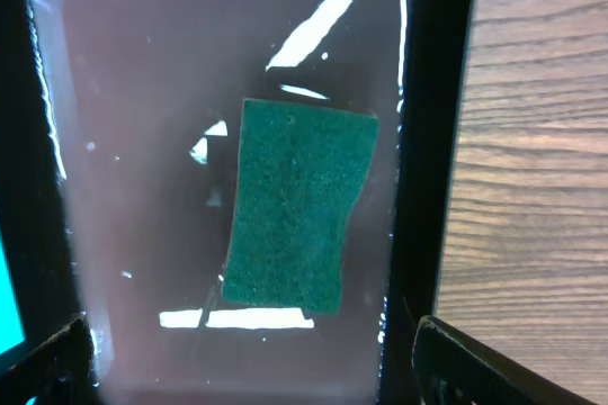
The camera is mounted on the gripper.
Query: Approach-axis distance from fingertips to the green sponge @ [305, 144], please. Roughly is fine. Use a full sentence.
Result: Along where the gripper points, the separation between its tips and the green sponge is 3 inches.
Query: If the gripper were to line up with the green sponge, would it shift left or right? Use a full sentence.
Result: Aligning the TCP with the green sponge requires a shift to the right.
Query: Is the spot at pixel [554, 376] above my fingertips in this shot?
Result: No.
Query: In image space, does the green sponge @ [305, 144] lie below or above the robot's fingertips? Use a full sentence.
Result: The green sponge @ [305, 144] appears above the robot's fingertips in the camera image.
